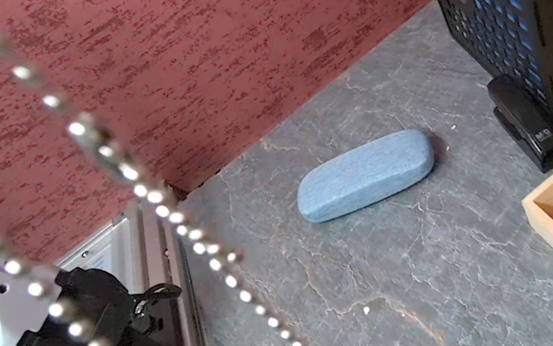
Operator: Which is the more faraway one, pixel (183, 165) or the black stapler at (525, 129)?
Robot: The more distant is pixel (183, 165).
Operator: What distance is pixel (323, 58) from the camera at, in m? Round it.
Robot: Approximately 0.76 metres.
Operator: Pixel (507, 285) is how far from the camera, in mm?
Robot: It's roughly 372 millimetres from the lens.
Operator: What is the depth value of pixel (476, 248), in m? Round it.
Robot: Maybe 0.41 metres.
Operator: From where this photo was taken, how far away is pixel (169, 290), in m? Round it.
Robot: Roughly 0.59 metres.
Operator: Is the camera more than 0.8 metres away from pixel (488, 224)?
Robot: No
